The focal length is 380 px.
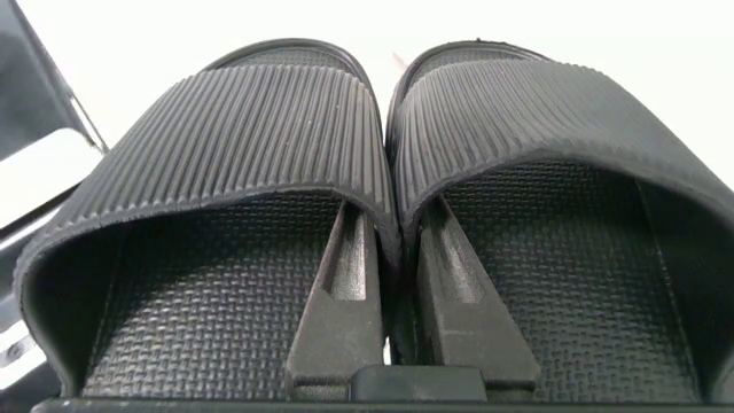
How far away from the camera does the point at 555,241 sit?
0.122 m

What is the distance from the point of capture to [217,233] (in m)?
0.108

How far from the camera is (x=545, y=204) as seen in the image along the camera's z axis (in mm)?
127

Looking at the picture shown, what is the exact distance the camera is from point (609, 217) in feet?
0.407

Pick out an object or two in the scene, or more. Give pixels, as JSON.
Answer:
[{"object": "black slippers", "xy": [275, 149]}]

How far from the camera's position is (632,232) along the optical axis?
120 mm

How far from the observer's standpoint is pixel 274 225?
0.365 feet

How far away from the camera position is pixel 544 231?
4.86 inches

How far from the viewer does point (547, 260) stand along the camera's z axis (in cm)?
11.9
